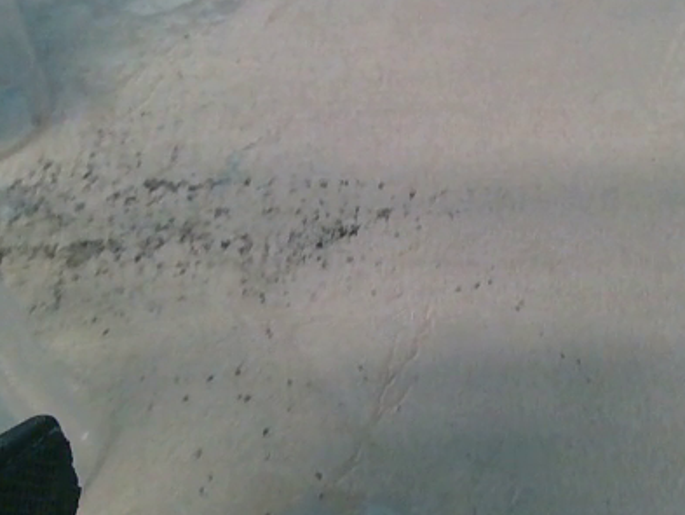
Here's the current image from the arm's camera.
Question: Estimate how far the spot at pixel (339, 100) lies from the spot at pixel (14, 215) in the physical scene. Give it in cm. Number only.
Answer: 12.6

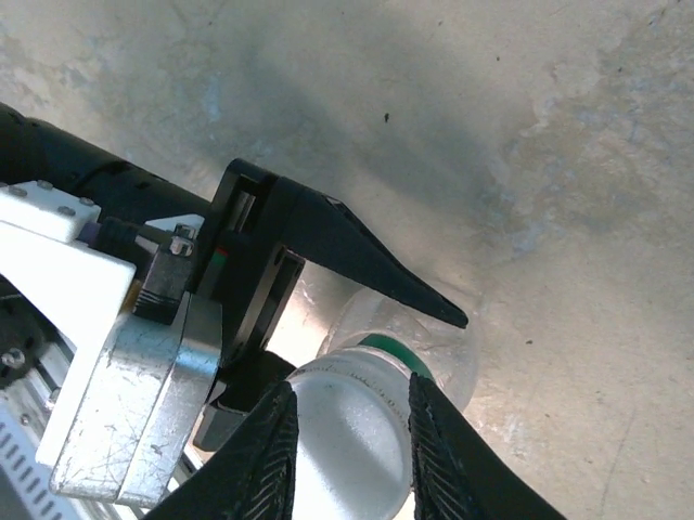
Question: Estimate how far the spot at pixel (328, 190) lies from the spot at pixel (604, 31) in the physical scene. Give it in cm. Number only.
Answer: 17.7

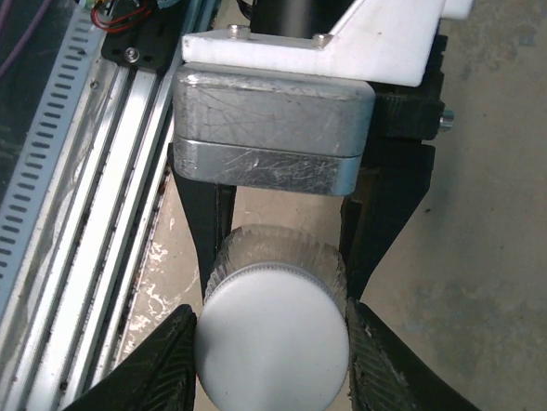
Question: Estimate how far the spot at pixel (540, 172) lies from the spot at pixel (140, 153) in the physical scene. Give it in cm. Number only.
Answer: 39.8

